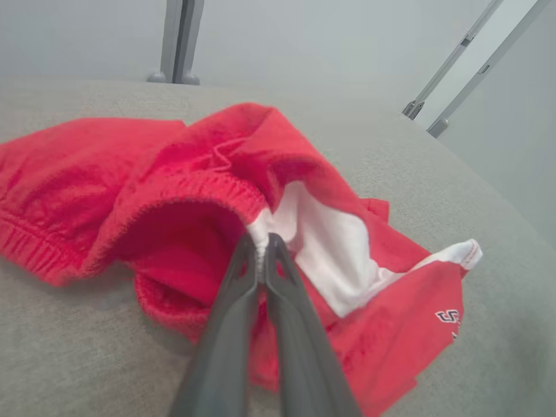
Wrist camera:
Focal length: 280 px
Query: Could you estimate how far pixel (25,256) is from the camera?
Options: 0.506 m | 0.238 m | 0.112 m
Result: 0.112 m
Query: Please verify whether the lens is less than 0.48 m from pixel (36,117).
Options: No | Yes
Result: Yes
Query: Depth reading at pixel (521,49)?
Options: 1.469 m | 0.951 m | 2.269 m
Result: 0.951 m
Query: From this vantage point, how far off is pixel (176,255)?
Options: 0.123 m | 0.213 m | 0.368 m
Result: 0.123 m
